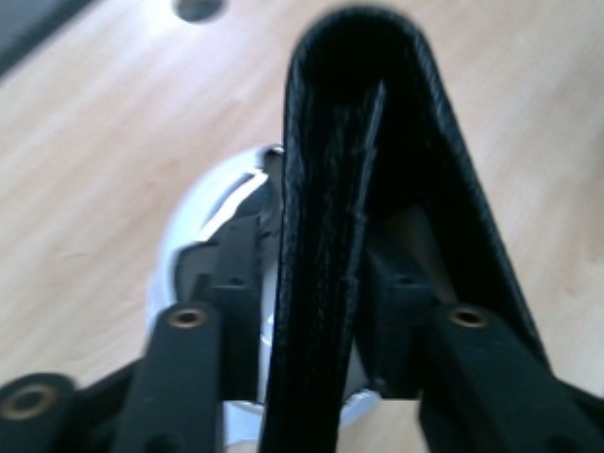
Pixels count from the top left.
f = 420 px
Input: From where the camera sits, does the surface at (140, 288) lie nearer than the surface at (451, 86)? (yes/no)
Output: yes
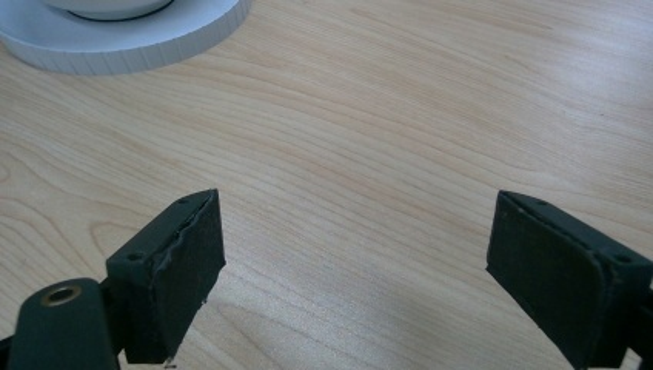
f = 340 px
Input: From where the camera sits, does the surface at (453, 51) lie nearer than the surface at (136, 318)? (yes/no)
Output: no
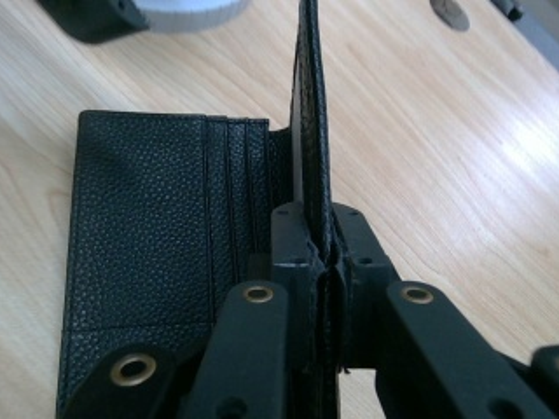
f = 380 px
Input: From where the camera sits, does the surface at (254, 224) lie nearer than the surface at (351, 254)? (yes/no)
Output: no
